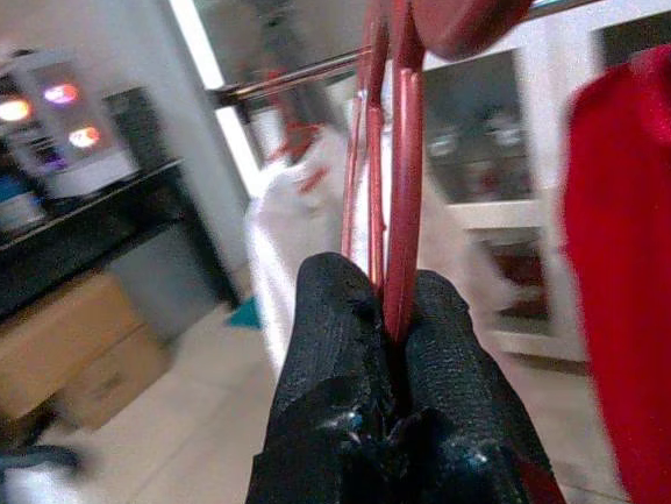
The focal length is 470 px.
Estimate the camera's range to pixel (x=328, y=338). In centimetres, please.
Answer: Approx. 6.6 cm.
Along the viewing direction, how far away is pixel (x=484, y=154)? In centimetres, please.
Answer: Approx. 96.0 cm.
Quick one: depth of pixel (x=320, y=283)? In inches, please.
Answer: Approx. 3.1 in.
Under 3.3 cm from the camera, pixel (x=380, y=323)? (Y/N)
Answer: N.
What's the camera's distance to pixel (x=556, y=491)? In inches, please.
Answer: Approx. 2.2 in.
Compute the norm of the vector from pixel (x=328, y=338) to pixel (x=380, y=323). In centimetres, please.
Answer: Approx. 1.0 cm.
